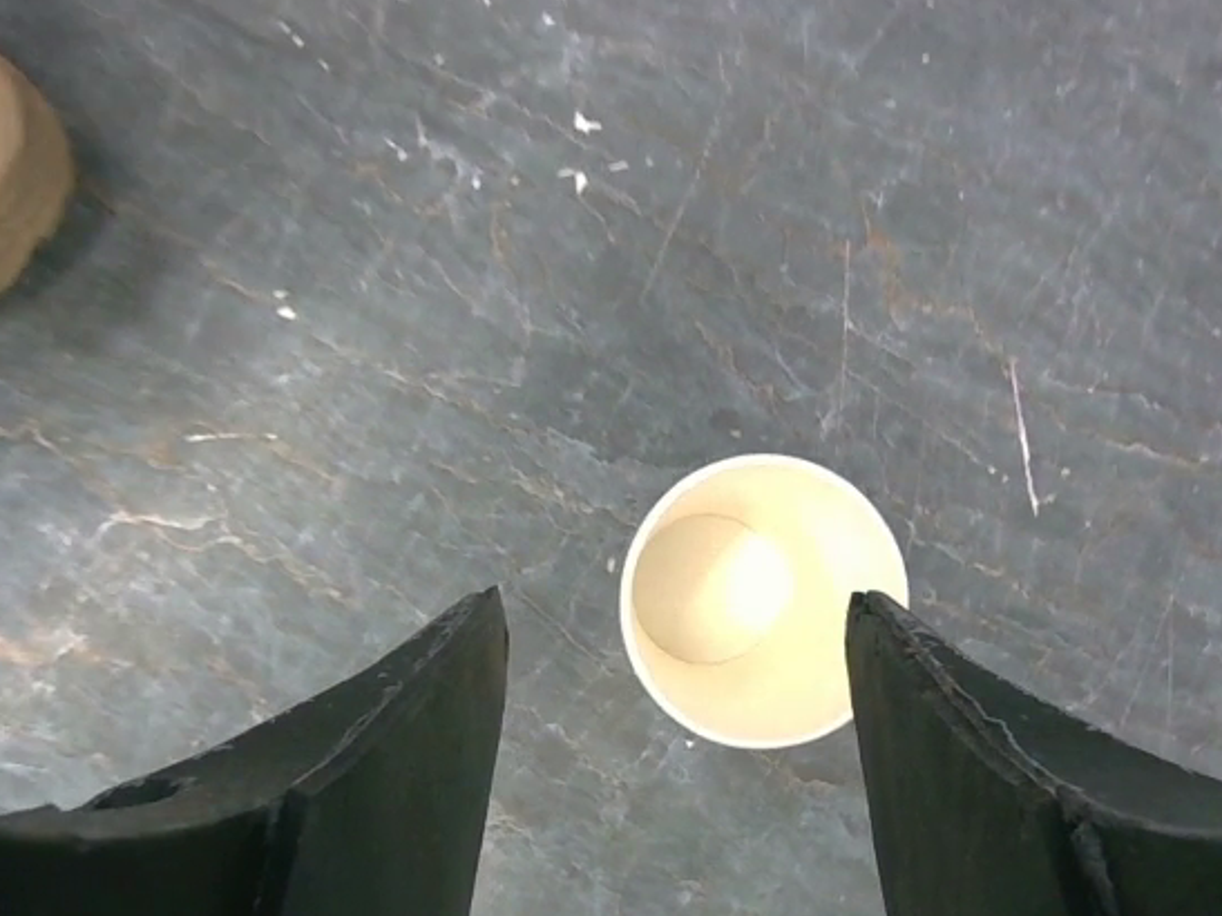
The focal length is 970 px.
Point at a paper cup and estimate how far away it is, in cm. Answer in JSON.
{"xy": [765, 539], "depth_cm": 39.7}
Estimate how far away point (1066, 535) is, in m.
0.424
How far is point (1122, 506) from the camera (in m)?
0.429
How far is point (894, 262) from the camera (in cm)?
41.9
